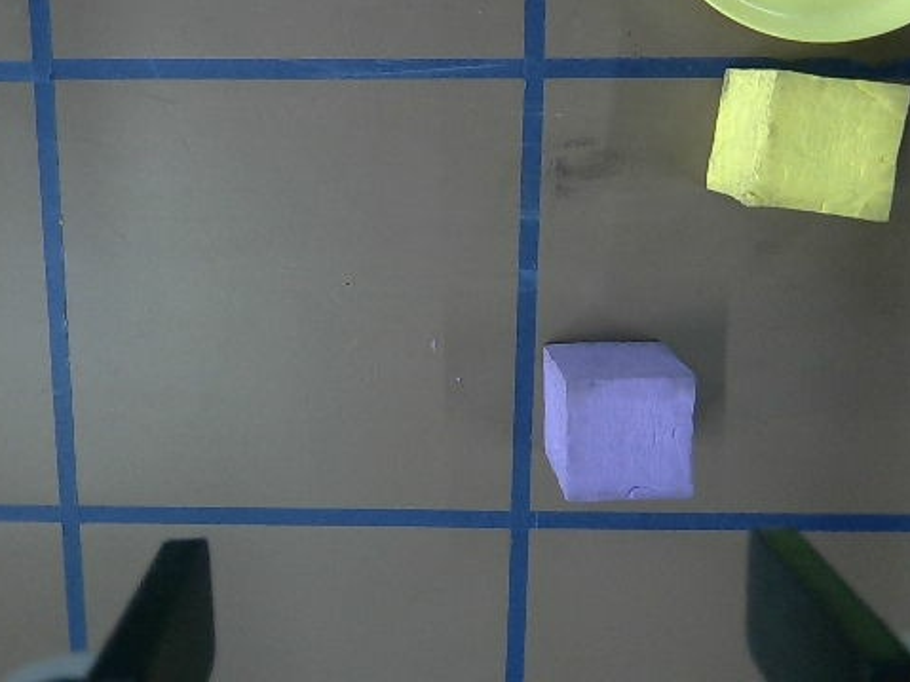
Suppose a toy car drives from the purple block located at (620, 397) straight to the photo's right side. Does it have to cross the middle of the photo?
no

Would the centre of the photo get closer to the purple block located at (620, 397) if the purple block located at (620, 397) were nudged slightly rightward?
no

